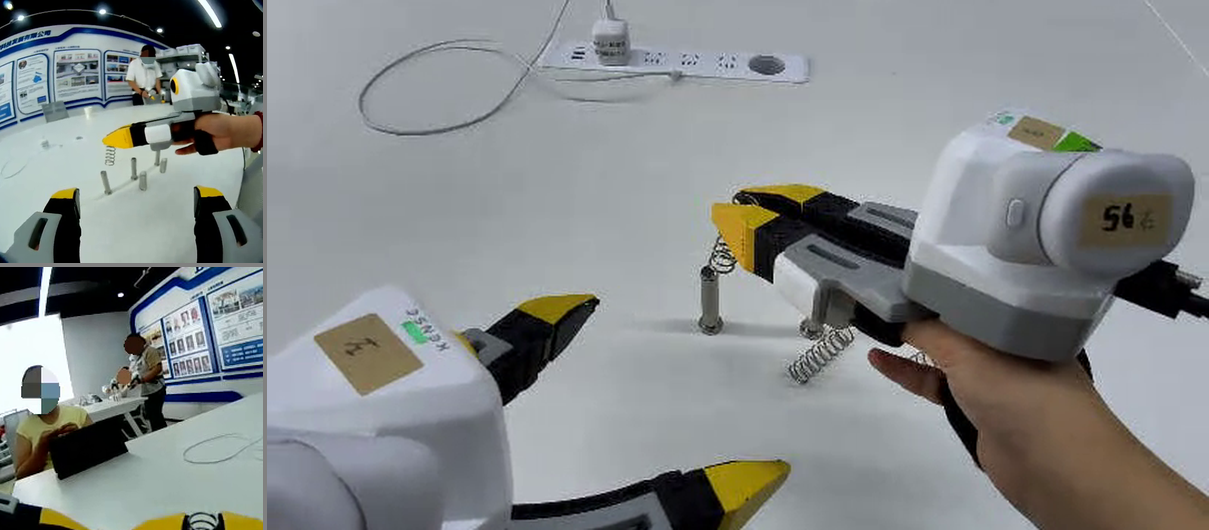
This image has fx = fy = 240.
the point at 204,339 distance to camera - 3.05 m
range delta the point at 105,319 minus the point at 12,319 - 0.79 m
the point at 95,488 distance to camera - 0.50 m
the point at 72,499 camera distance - 0.46 m
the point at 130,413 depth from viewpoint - 2.41 m
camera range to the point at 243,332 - 2.39 m
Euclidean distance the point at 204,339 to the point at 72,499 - 2.99 m
